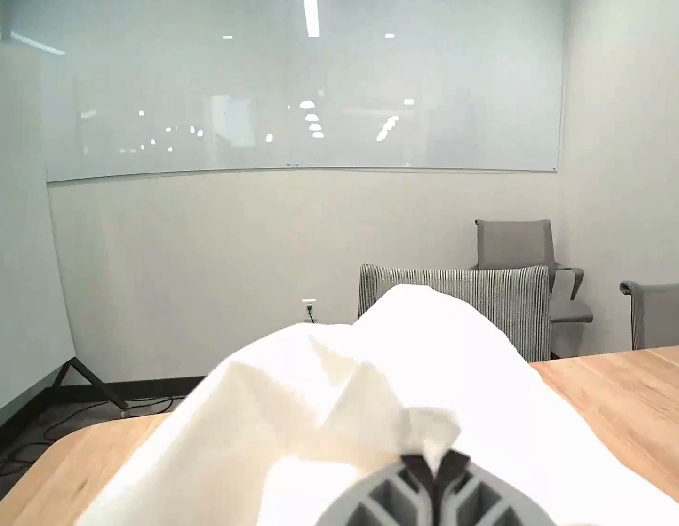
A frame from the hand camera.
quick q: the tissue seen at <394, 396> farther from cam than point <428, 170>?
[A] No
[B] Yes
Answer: A
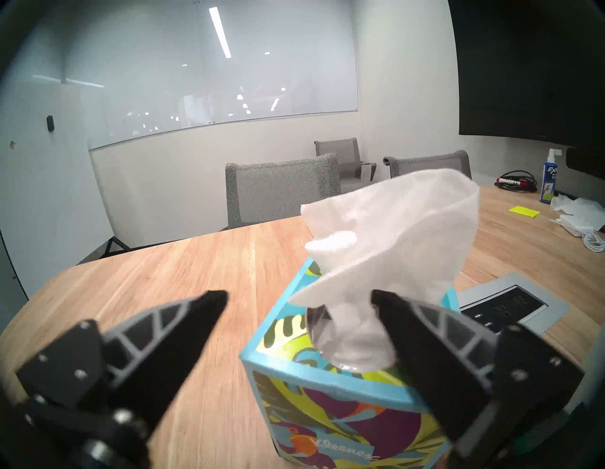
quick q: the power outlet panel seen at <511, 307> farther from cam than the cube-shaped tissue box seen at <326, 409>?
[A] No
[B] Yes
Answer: B
